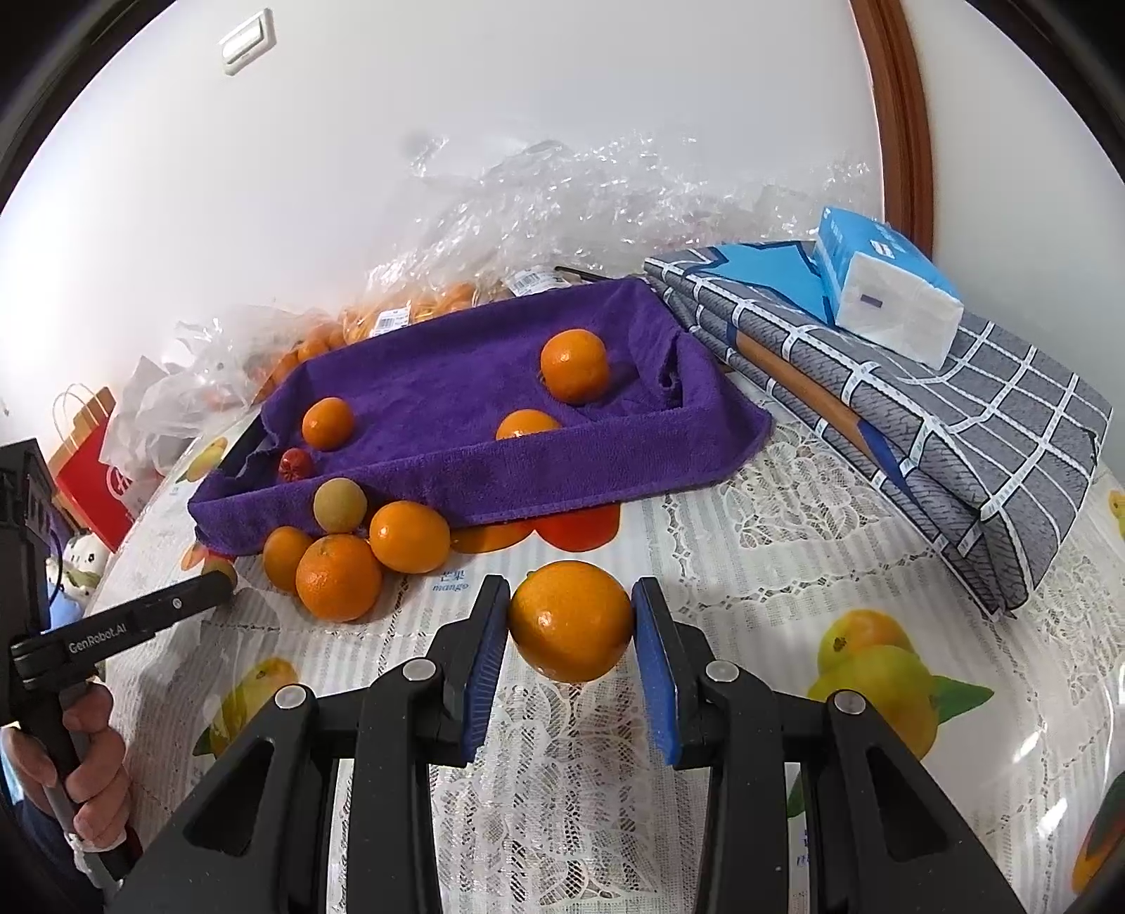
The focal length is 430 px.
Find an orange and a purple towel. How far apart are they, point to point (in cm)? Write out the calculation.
Orange: pixel (568, 614), depth ≈ 10.2 cm
Purple towel: pixel (431, 388), depth ≈ 31.3 cm
Difference across the image ≈ 14.6 cm
Depth difference = 31.3 − 10.2 = 21.1 cm
Distance = √(difference across the image² + depth difference²) = √(14.6² + 21.1²) = 25.7 cm
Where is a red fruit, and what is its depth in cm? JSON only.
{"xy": [294, 465], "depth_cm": 24.5}
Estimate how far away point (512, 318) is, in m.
0.342
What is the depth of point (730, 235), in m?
0.378
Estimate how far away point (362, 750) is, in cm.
5.1
